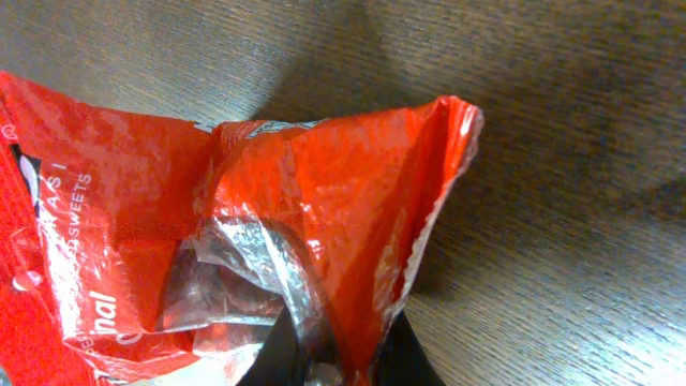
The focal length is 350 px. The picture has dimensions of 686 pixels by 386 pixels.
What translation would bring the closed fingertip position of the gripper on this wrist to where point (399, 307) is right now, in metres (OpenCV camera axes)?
(0.012, -0.012, -0.027)

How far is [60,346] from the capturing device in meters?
0.100

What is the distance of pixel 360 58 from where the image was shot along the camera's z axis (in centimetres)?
9.2

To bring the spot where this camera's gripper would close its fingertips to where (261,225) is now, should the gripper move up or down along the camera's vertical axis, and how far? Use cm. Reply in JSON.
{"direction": "up", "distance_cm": 2.8}

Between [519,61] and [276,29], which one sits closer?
[519,61]

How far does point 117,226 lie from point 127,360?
0.137 ft

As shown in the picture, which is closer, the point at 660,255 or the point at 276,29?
the point at 660,255

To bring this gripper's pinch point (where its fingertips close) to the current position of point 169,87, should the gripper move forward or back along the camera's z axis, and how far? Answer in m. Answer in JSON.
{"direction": "forward", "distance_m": 0.046}

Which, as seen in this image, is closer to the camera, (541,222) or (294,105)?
(541,222)

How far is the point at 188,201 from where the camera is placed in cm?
9.5

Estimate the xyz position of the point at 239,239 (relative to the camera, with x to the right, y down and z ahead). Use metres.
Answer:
(-0.022, 0.011, 0.077)

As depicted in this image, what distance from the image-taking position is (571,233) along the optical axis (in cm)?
7.5

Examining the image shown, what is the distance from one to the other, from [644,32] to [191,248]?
11.0 centimetres

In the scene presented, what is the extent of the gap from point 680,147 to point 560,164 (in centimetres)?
1.9

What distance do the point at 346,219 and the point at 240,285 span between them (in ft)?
0.150

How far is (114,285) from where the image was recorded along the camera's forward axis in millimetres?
87

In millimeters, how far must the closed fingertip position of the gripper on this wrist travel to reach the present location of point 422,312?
25

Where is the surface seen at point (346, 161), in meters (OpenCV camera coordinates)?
(0.001, -0.006, 0.067)

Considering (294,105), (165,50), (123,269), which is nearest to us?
(123,269)

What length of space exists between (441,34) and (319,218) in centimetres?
5.1

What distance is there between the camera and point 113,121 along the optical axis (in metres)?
0.089

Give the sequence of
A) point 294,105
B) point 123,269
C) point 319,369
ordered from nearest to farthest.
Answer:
1. point 319,369
2. point 123,269
3. point 294,105

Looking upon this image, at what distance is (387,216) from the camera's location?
6.4 centimetres

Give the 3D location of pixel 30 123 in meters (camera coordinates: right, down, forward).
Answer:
(-0.074, -0.016, 0.082)

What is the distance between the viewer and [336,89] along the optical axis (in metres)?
0.099

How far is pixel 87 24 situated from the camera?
16.5 centimetres
